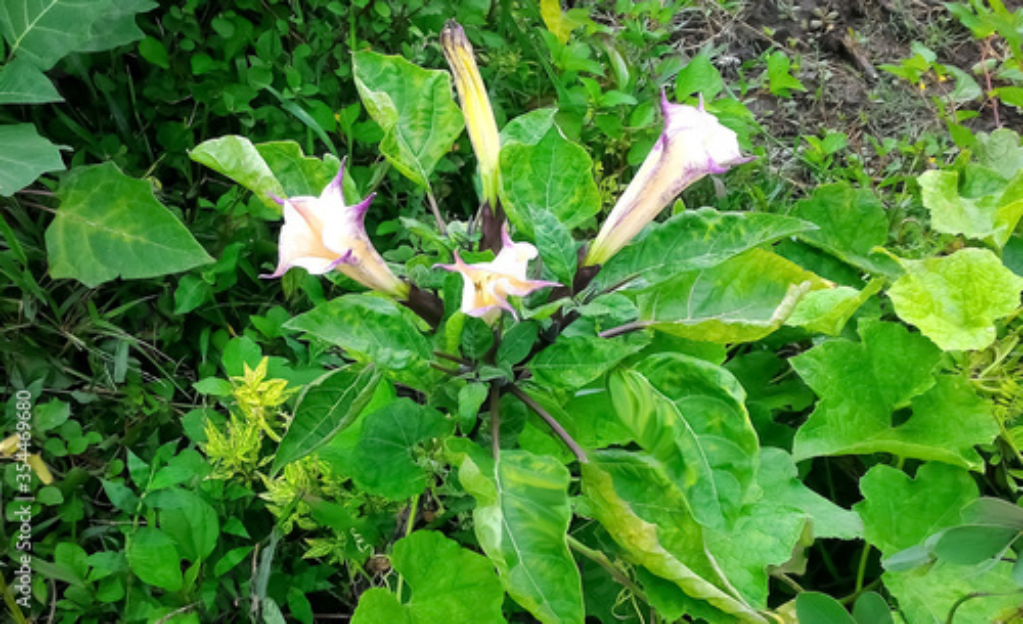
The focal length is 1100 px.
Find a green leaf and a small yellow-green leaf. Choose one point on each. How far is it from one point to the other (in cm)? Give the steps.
Green leaf: at (694, 244), depth ≈ 78.3 cm
Small yellow-green leaf: at (408, 111), depth ≈ 84.2 cm
Gap in the image plane ≈ 23.4 cm
Depth gap = 84.2 − 78.3 = 5.9 cm
Straight-line distance = √(gap in the image plane² + depth gap²) = √(23.4² + 5.9²) = 24.1 cm
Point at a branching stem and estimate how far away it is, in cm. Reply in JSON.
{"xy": [551, 424], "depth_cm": 78.0}
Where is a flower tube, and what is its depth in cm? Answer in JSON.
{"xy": [473, 107], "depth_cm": 79.7}
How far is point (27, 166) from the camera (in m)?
0.922
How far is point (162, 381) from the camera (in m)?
1.052
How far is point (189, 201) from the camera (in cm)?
115.8
